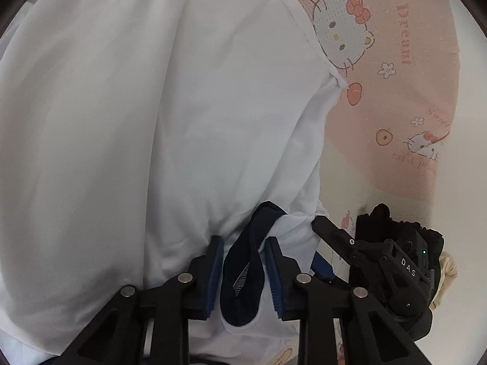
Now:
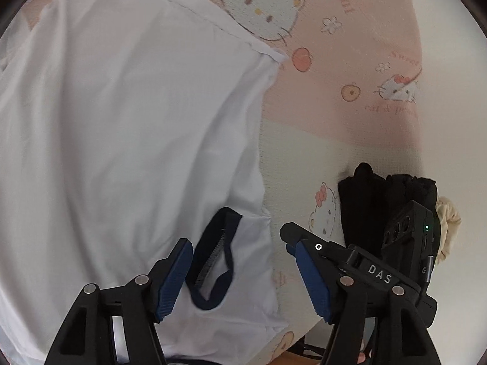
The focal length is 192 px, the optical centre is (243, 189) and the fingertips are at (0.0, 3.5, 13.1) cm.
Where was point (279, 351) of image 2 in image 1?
out of view
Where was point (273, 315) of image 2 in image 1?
[288, 328]
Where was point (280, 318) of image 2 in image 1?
[294, 332]
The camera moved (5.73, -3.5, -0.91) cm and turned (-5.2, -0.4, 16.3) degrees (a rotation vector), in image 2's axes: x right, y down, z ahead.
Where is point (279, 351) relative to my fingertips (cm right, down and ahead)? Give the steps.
Same point in image 1: out of view, so can't triangulate
Depth ≈ 21.7 cm
Right of the camera ≈ 5.6 cm
Down from the camera ≈ 25.4 cm
From the fingertips = (right, down, depth) − fingertips = (5.6, 25.4, 21.7) − (0.0, 3.5, 13.1) = (5.6, 21.9, 8.6) cm
Would the fingertips close on that exact spot? no
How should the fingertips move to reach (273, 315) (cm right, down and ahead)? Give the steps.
Same point in image 1: (288, 328)
Lens distortion: too large to triangulate
Depth ≈ 20.0 cm
Right of the camera ≈ 3.7 cm
Down from the camera ≈ 15.7 cm
From the fingertips = (right, down, depth) − fingertips = (3.7, 15.7, 20.0) − (0.0, 3.5, 13.1) = (3.7, 12.2, 6.9) cm
Would the fingertips close on that exact spot? no
